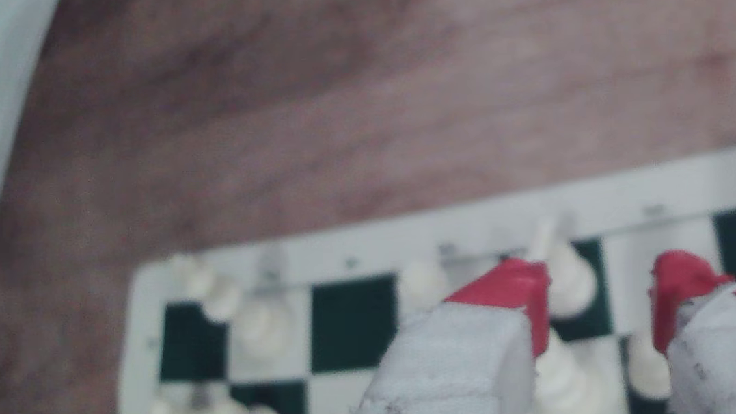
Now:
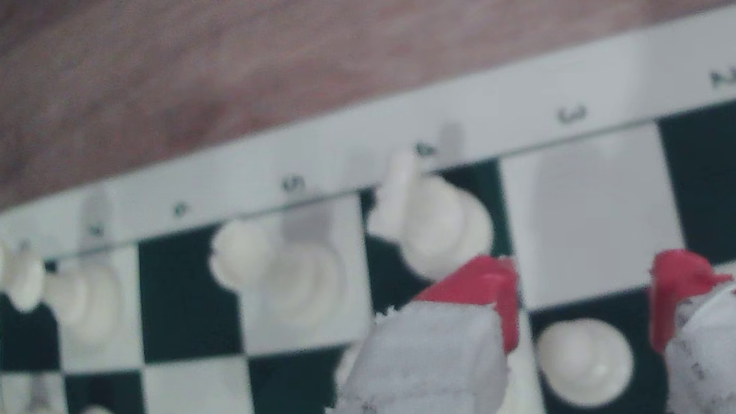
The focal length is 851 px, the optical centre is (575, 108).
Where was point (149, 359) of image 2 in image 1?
[315, 371]
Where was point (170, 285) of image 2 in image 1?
[339, 317]
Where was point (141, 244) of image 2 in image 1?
[314, 287]
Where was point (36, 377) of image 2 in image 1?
[199, 386]
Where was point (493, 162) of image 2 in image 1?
[597, 240]
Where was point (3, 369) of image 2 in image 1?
[164, 380]
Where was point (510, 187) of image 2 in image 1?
[609, 257]
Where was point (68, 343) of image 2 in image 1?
[237, 358]
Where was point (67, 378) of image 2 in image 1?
[232, 385]
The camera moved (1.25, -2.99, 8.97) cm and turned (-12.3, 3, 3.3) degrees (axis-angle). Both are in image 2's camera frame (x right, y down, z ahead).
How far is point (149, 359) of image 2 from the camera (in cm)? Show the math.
In image 1: (315, 371)
Lens distortion: too large to triangulate
Estimated depth ~ 19.2 cm
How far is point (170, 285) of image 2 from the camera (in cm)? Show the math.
In image 1: (339, 317)
Lens distortion: too large to triangulate
Estimated depth ~ 19.9 cm
